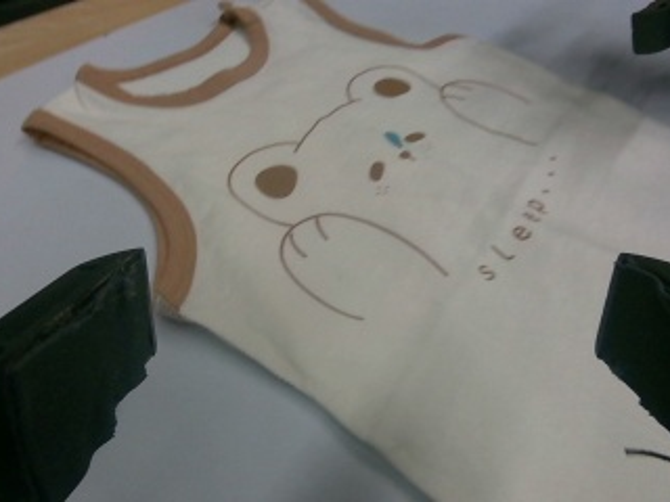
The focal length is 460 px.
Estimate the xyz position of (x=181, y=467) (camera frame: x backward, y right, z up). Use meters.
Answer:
(-0.143, -0.049, -0.068)

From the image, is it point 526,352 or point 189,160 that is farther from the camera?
point 189,160

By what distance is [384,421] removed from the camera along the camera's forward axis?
15.5cm

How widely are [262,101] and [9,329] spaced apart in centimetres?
22.7

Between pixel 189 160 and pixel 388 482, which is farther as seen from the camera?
pixel 189 160

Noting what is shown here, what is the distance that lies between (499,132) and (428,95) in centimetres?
5.1

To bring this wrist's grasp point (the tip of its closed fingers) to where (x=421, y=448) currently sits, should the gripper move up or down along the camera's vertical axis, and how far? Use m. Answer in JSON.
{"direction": "down", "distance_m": 0.058}

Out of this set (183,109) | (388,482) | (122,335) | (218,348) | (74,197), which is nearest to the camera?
(122,335)

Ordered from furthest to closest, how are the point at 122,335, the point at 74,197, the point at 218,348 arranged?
1. the point at 74,197
2. the point at 218,348
3. the point at 122,335

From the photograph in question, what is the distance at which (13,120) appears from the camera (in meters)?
0.240

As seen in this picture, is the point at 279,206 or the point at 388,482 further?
the point at 279,206

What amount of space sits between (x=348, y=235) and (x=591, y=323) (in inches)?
4.24

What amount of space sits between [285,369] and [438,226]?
3.88 inches

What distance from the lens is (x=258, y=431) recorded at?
15.1cm

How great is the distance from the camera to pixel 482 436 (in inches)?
6.09

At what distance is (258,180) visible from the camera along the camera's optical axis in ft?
0.734

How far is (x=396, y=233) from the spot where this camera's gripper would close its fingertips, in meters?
0.099

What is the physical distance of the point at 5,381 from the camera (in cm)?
5.4

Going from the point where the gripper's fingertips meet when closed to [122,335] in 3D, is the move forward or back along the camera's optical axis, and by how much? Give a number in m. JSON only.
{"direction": "back", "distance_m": 0.038}

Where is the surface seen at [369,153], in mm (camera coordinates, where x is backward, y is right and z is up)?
(-243, 18, 52)

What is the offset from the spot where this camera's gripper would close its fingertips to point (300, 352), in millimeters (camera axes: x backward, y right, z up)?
(-55, -22, -30)

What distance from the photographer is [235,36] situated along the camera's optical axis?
0.309 m

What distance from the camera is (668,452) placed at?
0.512ft

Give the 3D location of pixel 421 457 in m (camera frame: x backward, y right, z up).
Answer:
(-0.149, 0.029, -0.068)

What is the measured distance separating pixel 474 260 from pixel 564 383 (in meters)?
0.061

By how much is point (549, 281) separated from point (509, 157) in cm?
8.3

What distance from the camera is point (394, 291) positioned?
0.619 ft
